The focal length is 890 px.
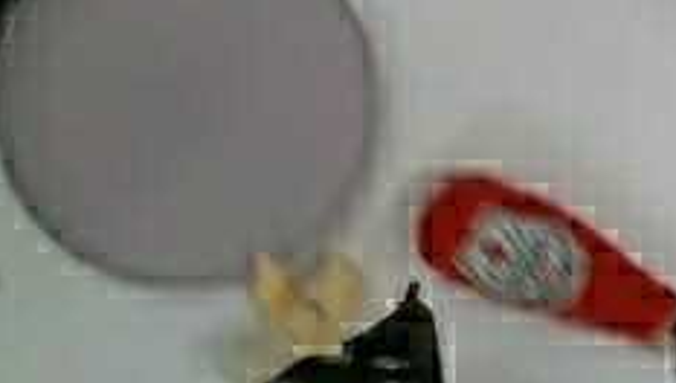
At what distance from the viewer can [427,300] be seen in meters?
0.58

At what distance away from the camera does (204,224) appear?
1.900 feet

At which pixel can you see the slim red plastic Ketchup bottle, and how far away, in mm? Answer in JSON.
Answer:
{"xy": [543, 262], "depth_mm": 559}

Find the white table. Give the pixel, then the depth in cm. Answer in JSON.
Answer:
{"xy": [631, 53], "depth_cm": 58.3}

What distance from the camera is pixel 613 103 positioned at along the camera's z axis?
1.912 feet

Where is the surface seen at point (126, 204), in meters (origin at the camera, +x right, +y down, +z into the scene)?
(-0.134, 0.008, 0.577)

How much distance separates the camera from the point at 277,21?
22.66 inches

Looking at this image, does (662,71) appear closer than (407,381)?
No

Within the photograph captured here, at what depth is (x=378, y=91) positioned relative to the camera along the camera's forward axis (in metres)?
0.58

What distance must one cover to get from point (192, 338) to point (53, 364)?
0.287 ft

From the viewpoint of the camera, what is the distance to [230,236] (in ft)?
1.91

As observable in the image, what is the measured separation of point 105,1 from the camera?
1.862ft

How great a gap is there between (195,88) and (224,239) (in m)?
0.10

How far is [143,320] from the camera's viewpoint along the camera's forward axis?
1.908ft

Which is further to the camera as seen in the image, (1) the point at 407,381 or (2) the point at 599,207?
(2) the point at 599,207

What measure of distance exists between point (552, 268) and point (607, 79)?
132 mm

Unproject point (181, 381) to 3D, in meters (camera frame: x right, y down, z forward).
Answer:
(-0.100, 0.121, 0.581)

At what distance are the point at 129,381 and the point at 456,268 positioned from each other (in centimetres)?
22.0

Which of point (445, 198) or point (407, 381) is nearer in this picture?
point (407, 381)
